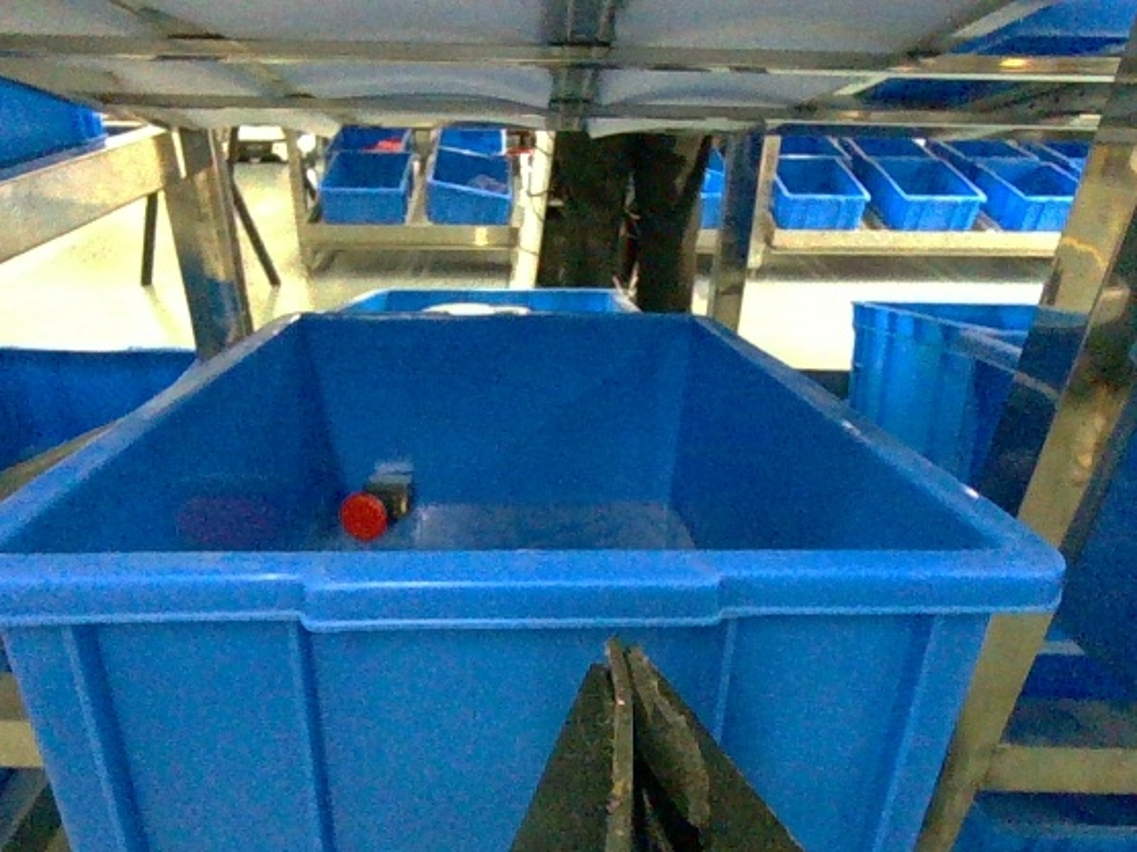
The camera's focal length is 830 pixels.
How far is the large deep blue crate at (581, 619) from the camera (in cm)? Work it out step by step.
Real size ≈ 32.8 cm
Opposite edges: (17, 678), (1063, 570)
Size in pixels = sqrt((1063 - 17)^2 + (678 - 570)^2) = 1052 px
Distance = focal length * real size / size in pixels = 830 * 32.8 / 1052 = 25.9 cm
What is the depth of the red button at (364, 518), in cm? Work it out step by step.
Real size ≈ 4.3 cm
Opposite edges: (345, 498), (382, 536)
Size in pixels = sqrt((382 - 345)^2 + (536 - 498)^2) = 53 px
Distance = focal length * real size / size in pixels = 830 * 4.3 / 53 = 67.3 cm
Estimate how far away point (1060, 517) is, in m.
0.379
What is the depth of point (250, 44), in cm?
49.7
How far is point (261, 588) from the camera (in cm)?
24.0
